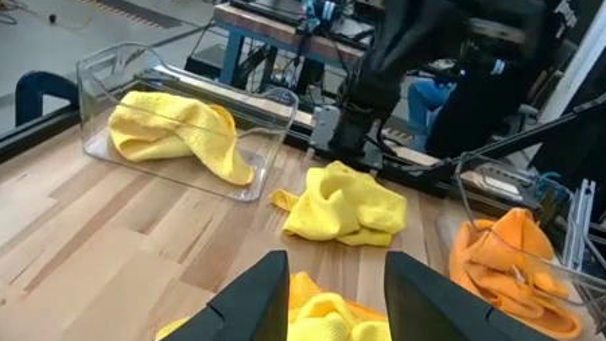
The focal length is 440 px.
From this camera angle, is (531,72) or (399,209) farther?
(531,72)

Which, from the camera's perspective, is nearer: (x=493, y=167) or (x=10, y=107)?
(x=493, y=167)

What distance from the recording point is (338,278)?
469mm

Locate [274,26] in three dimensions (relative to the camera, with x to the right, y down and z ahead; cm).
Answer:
(-11.4, -56.3, 174.8)

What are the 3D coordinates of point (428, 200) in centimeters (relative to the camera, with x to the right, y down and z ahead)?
(20.7, 4.9, 71.6)

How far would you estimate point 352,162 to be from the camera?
0.716 metres

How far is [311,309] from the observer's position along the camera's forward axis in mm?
338

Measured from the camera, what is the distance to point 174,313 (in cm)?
36.4

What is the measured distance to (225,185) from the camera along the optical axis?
22.14 inches

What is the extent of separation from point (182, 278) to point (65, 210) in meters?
0.144

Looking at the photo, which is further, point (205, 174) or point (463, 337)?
point (205, 174)

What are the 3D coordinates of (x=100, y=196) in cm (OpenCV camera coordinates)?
(-22.1, 2.8, 47.3)

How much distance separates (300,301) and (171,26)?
4642 millimetres

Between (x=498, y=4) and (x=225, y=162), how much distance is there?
0.327 meters

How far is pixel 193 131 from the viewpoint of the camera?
0.518m

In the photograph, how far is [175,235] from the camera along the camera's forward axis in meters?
0.454

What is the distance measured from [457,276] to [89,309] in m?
0.389

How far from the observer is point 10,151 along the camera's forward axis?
18.90 inches

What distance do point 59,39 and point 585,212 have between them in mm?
3717

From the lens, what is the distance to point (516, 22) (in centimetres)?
34.9

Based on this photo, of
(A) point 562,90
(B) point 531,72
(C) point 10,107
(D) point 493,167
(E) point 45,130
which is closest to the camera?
(E) point 45,130

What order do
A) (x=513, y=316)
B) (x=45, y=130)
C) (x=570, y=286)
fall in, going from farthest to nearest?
(x=45, y=130), (x=513, y=316), (x=570, y=286)

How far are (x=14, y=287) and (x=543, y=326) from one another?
52.1 cm
